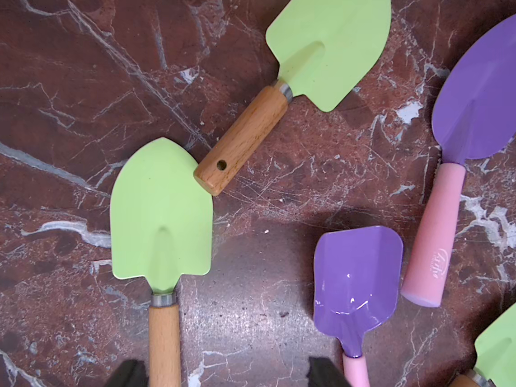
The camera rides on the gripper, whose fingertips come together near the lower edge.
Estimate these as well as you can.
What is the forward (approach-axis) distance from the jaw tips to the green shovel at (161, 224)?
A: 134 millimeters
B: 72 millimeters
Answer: A
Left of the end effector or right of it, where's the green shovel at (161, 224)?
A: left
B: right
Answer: A
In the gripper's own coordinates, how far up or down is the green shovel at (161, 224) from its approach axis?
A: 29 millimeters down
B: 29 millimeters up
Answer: A
